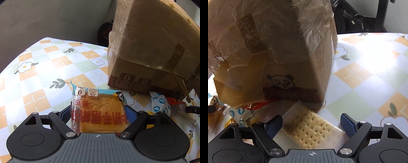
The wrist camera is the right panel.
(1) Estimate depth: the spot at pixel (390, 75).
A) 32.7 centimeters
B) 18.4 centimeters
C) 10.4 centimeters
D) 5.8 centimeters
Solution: B
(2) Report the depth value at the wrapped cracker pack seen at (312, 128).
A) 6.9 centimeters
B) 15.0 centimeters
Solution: B
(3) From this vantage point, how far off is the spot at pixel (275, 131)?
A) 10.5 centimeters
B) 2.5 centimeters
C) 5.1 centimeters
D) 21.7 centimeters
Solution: A
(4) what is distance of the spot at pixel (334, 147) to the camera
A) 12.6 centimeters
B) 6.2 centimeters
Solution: A
